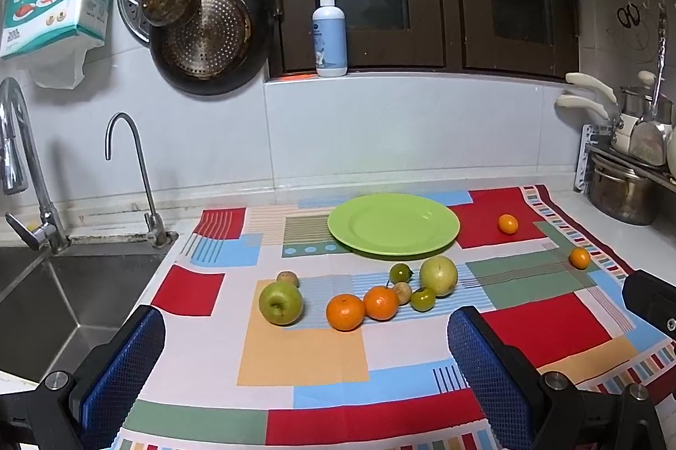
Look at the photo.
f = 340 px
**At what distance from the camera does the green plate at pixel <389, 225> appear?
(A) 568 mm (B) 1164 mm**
(A)

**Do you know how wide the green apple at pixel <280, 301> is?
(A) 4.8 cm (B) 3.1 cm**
(A)

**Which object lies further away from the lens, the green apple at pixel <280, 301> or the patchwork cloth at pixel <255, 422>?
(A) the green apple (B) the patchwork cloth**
(A)

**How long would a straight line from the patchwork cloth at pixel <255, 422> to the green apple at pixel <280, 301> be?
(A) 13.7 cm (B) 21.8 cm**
(A)

